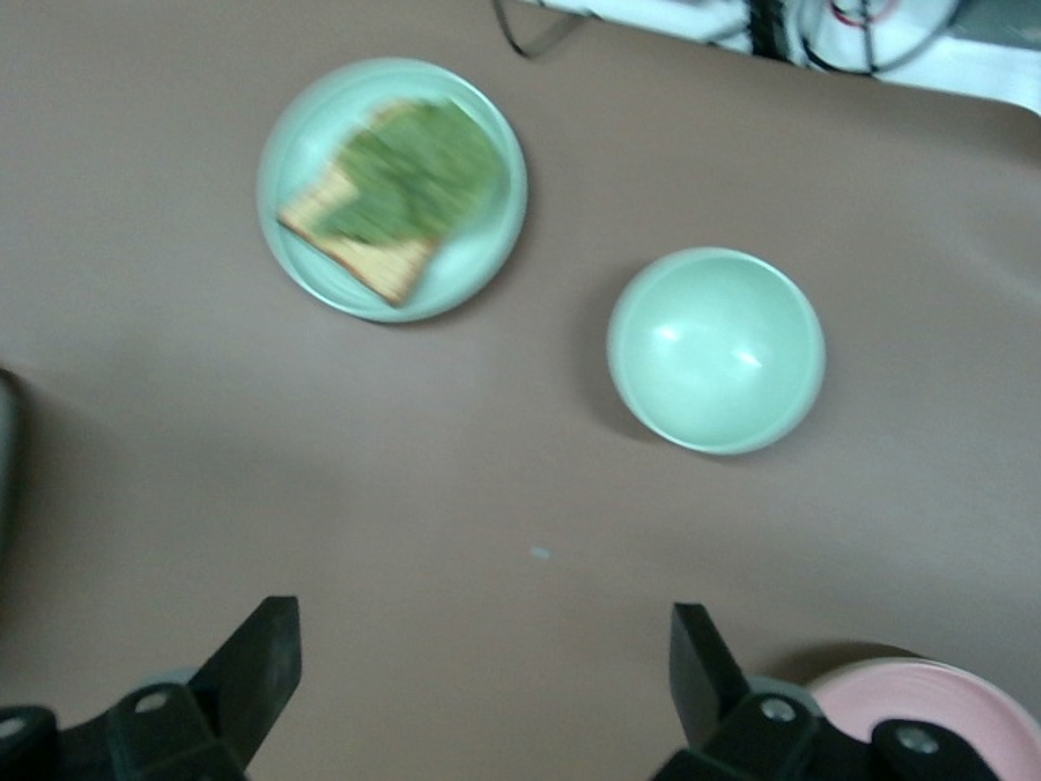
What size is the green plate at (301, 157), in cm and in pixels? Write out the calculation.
True span ≈ 20.0 cm
Opposite edges: (323, 301), (462, 79)
Span in pixels = √((462 − 323)² + (301 − 79)²) = 262 px
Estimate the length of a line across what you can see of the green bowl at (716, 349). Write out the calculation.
True span ≈ 13.5 cm
Opposite edges: (671, 441), (761, 261)
Span in pixels = √((761 − 671)² + (441 − 261)²) = 201 px
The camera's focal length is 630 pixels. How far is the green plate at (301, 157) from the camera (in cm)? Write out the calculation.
Depth = focal length × true span ÷ span in pixels = 630 × 20.0 ÷ 262 = 48.1 cm
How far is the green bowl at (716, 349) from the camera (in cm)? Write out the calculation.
Depth = focal length × true span ÷ span in pixels = 630 × 13.5 ÷ 201 = 42.3 cm
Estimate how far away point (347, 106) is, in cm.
49.5
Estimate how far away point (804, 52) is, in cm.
47.8
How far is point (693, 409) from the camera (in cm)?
44.9
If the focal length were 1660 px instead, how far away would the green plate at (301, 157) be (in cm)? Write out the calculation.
Depth = focal length × true span ÷ span in pixels = 1660 × 20.0 ÷ 262 = 126.7 cm
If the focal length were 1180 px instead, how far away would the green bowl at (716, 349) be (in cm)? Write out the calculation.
Depth = focal length × true span ÷ span in pixels = 1180 × 13.5 ÷ 201 = 79.3 cm
